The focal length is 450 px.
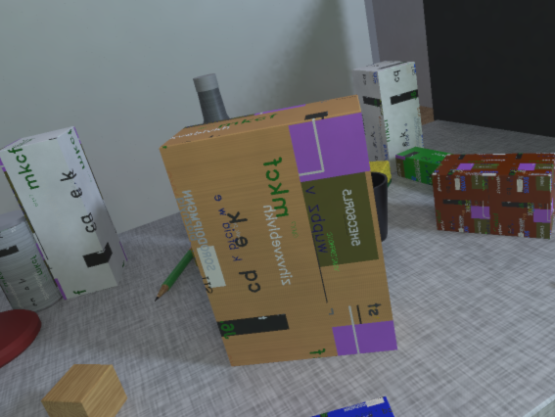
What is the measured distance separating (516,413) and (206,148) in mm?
285

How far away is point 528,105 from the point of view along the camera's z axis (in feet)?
2.509

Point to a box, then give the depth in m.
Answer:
(389, 109), 0.715 m

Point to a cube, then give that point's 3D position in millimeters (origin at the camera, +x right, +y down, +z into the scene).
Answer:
(85,400), at (-150, 150, 363)

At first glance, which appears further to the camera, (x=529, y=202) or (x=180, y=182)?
(x=529, y=202)

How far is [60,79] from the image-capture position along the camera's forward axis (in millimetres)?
902

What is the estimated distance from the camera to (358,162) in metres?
0.318

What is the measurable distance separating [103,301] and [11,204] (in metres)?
0.493

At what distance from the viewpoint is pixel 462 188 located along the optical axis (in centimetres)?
50.7

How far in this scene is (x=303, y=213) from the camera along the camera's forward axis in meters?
0.341

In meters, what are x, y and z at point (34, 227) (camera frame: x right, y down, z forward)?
(-0.297, 0.023, 0.564)

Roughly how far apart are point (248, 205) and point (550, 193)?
329 mm

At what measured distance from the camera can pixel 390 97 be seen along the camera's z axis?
0.709 metres

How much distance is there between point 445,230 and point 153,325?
36.0cm

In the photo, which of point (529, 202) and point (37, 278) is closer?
point (529, 202)

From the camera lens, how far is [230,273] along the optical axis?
37.1 centimetres

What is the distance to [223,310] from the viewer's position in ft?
1.273

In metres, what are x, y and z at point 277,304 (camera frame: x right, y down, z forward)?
(0.000, 0.081, 0.379)
